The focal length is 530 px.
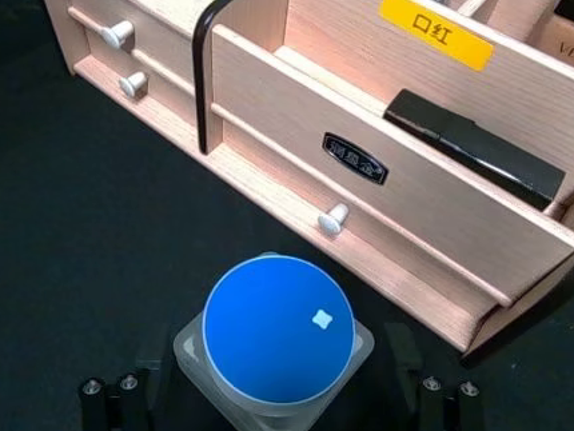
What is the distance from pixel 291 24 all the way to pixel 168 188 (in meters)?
0.107

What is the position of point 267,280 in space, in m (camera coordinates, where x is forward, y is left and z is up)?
(0.196, 0.007, -0.024)

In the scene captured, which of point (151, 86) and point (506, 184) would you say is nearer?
point (506, 184)

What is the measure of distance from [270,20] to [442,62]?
0.084 meters

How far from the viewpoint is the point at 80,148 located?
28.5 centimetres

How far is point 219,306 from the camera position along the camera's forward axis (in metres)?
0.190

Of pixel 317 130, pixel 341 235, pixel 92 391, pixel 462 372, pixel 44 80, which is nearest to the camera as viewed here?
pixel 92 391

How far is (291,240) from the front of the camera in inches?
10.60

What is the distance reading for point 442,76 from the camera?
0.745 feet

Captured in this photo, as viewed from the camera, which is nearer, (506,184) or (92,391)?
(92,391)

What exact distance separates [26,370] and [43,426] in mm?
25

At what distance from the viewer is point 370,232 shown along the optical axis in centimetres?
25.2

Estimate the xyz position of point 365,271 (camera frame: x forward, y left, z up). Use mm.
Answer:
(258, -37, -26)

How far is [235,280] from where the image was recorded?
195 millimetres

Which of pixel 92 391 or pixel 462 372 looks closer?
pixel 92 391

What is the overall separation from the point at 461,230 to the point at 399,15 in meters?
0.093

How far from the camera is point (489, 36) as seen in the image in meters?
0.202

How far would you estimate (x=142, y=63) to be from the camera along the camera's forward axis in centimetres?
26.8

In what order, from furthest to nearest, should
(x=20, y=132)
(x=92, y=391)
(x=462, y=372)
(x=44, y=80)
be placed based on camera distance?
(x=44, y=80) > (x=20, y=132) > (x=462, y=372) > (x=92, y=391)

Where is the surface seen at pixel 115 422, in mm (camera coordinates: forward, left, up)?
(135, 44, -52)

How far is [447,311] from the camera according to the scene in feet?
0.815

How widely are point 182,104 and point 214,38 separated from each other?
0.069 metres

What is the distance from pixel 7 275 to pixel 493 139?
230 mm
